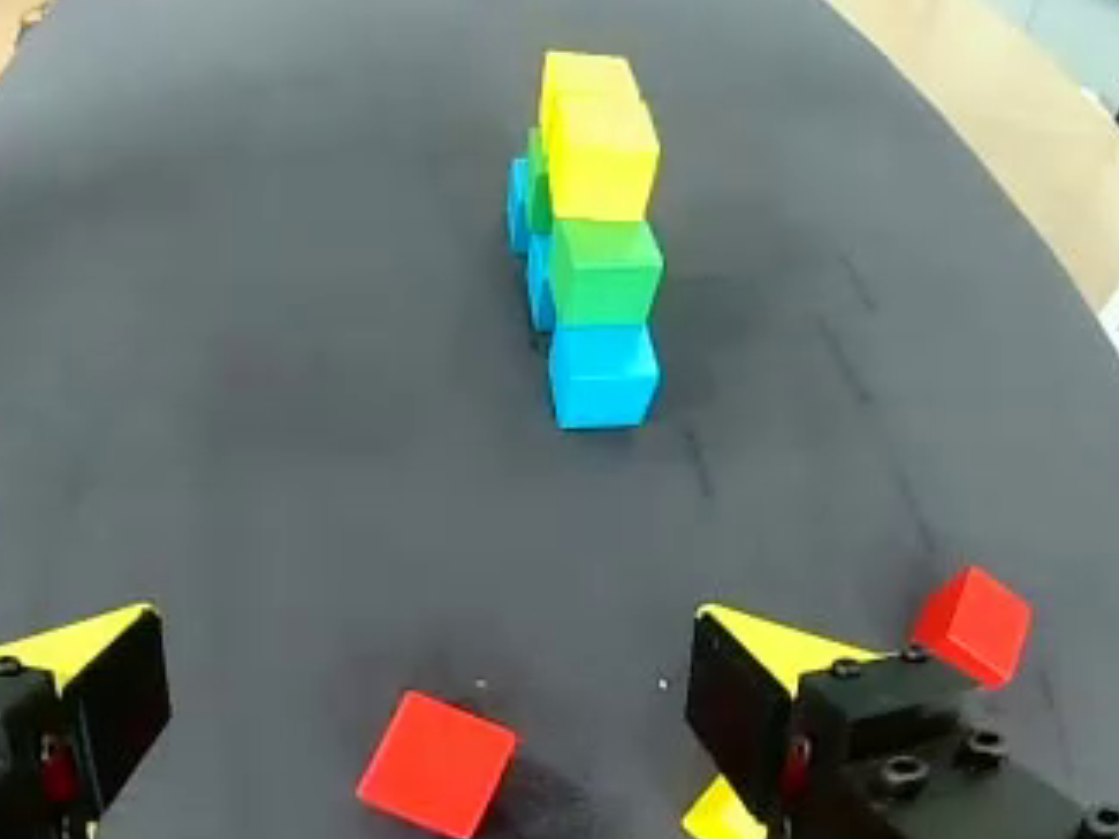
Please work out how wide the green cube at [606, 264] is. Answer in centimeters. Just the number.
3.4

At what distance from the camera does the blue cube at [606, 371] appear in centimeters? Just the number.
23.5

